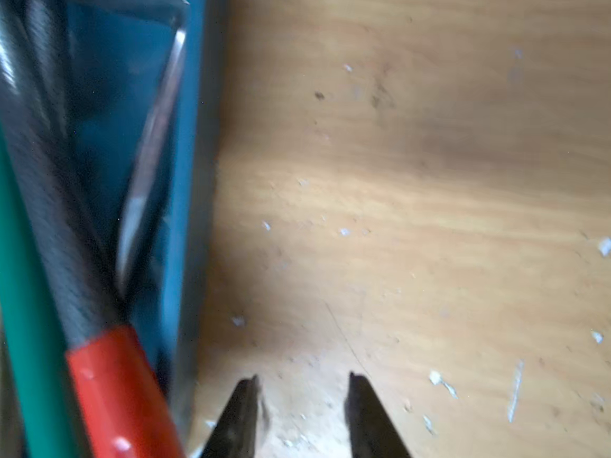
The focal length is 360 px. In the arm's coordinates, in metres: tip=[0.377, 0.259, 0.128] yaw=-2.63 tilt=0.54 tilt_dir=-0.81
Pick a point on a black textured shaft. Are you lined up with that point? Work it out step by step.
Black textured shaft: at (38, 165)
Spot straight below the gripper: (323, 298)
Offset right in the picture ≈ -0.102 m
Offset up in the picture ≈ 0.063 m
Picture right, in the arm's axes = (cos(yaw), sin(yaw)) = (cos(-2.63), sin(-2.63)) = (-0.872, -0.490)
Picture up, in the arm's axes = (-sin(yaw), cos(yaw)) = (0.490, -0.872)
Move = offset right × picture right + offset up × picture up = -0.102 × (-0.872, -0.490) + 0.063 × (0.490, -0.872) = (0.120, -0.005) m
Goal = tip + move = (0.377, 0.259) + (0.120, -0.005) = (0.497, 0.254) m
Length of the move = √(0.120² + (-0.005)²) = 0.120 m
Lined up (within 0.02 m)? 0.120 ≥ 0.02, so no
